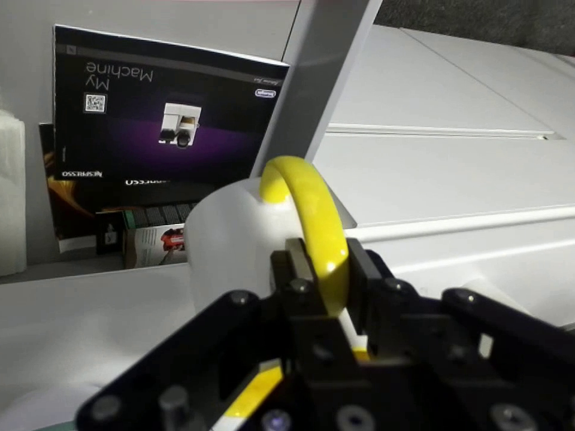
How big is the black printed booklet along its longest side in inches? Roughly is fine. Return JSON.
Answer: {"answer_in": 8}
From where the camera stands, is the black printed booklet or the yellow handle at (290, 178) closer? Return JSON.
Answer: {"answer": "yellow handle"}
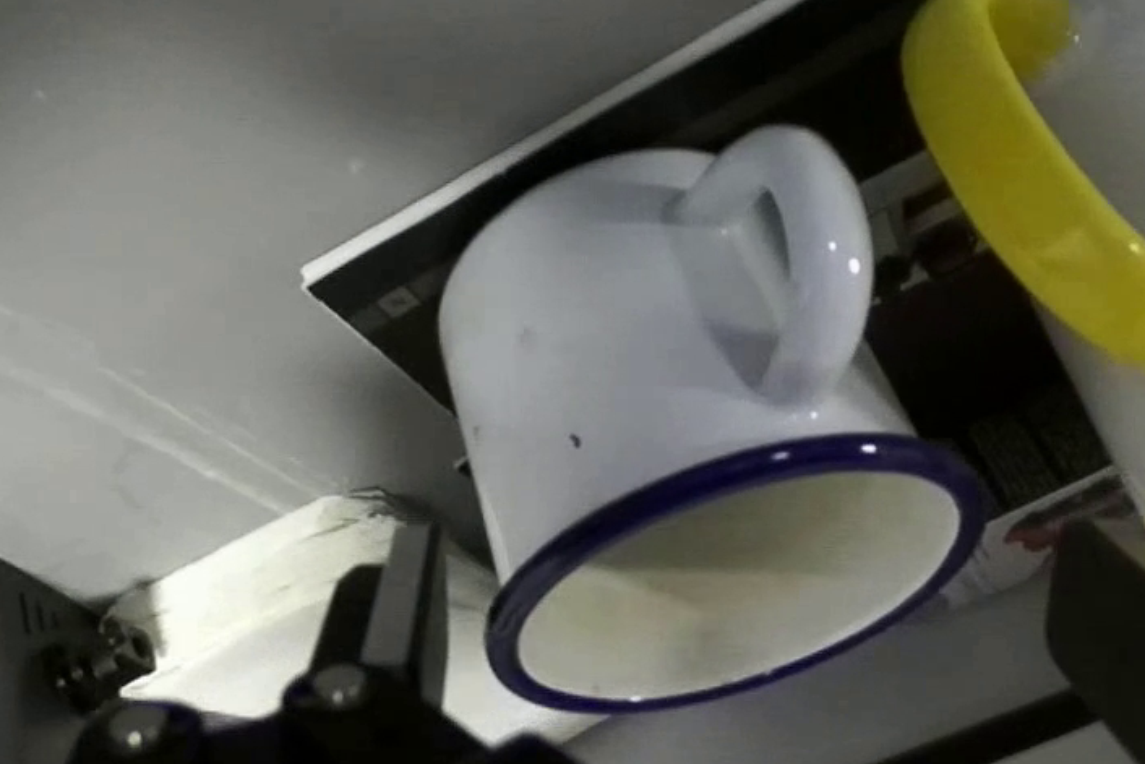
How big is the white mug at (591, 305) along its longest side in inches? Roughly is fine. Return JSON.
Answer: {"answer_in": 4}
